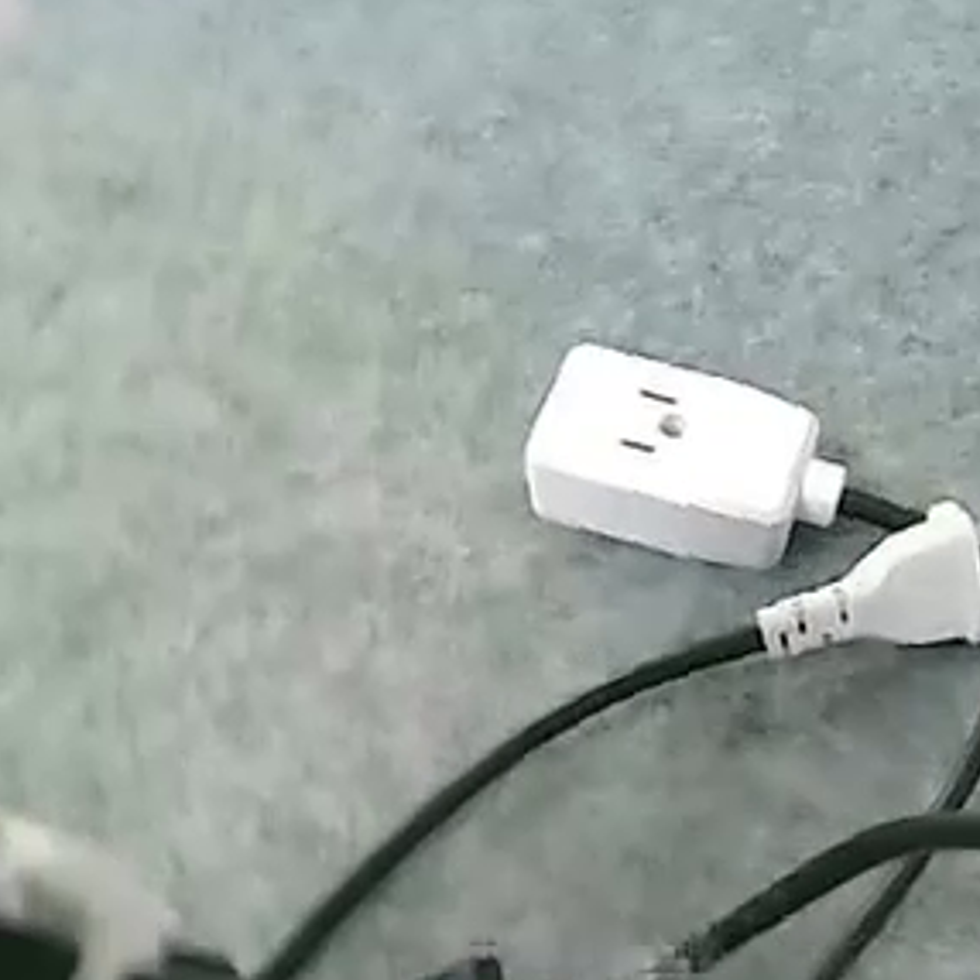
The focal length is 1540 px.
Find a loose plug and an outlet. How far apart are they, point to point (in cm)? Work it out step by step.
Loose plug: pixel (909, 594), depth ≈ 25.9 cm
Outlet: pixel (669, 454), depth ≈ 27.5 cm
Difference across the image ≈ 4.8 cm
Depth difference = 27.5 - 25.9 = 1.6 cm
Distance = √(difference across the image² + depth difference²) = √(4.8² + 1.6²) = 5.1 cm
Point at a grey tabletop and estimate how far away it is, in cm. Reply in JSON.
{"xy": [227, 221], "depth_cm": 36.1}
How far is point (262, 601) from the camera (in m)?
0.296
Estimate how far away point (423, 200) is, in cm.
35.6
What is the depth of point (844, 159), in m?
0.343
